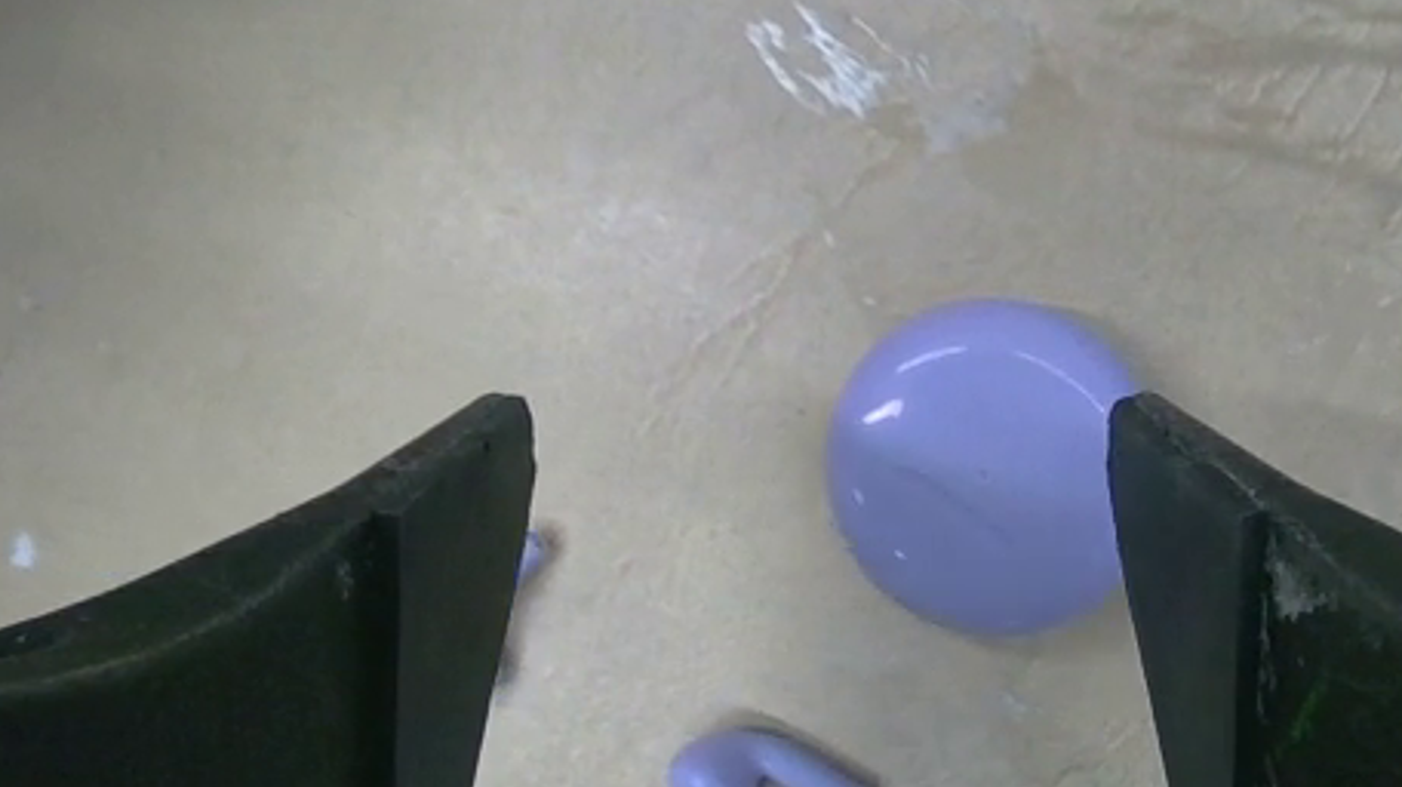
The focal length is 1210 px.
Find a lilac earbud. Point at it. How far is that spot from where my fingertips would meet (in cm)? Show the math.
Where the fingertips would meet: at (819, 421), depth ~ 15.0 cm
Lilac earbud: at (717, 776), depth ~ 19.0 cm
Ahead = object depth - fingertip depth = 19.0 - 15.0 = 4.0 cm
Right of the fingertips ~ -1.6 cm
Down from the fingertips ~ 6.0 cm
Total distance = sqrt(ahead**2 + right**2 + down**2) = sqrt(4.0**2 + (-1.6)**2 + 6.0**2) = 7.4 cm
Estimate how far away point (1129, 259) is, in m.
0.188
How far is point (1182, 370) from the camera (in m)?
0.186
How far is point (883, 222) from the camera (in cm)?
19.7
